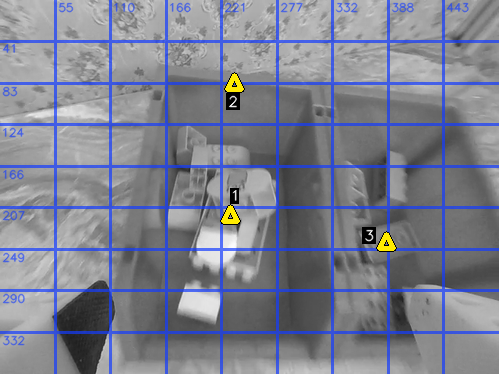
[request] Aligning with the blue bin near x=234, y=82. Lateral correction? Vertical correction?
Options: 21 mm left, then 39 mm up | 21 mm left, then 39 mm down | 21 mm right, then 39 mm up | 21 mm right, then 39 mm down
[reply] 21 mm left, then 39 mm up
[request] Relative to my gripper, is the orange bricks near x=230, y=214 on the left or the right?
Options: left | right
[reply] left
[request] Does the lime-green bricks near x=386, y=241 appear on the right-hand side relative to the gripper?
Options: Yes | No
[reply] Yes
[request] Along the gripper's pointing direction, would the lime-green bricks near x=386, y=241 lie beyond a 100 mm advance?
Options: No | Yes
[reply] Yes
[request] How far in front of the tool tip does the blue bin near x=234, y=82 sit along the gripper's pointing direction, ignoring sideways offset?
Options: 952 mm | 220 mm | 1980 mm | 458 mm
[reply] 220 mm
